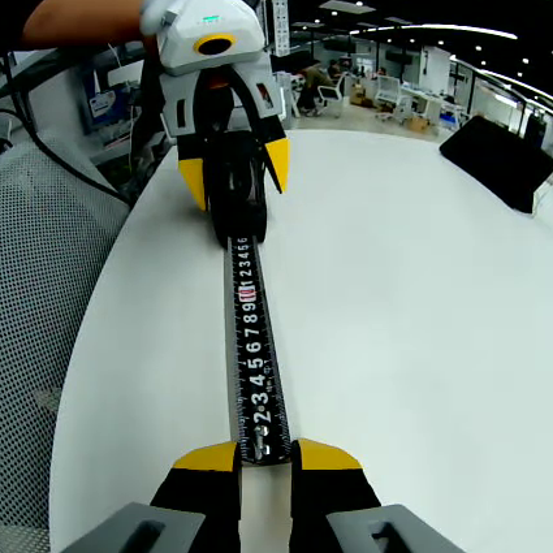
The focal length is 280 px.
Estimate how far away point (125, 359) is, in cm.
16.1
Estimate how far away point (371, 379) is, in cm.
14.8
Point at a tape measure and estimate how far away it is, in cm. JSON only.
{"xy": [259, 401], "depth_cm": 12.9}
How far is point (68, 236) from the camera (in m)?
0.214
